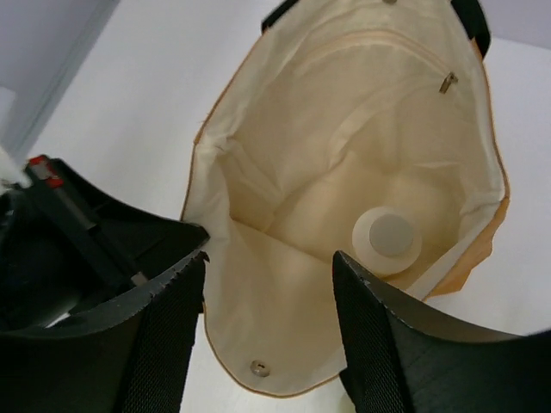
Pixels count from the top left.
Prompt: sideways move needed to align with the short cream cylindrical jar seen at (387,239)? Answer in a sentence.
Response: The arm's lateral step to align the jaws with the short cream cylindrical jar seen at (387,239) is 0.111m to the right.

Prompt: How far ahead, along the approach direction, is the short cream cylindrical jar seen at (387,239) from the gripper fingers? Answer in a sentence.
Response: The approach-axis offset between the TCP and the short cream cylindrical jar seen at (387,239) is 0.109m.

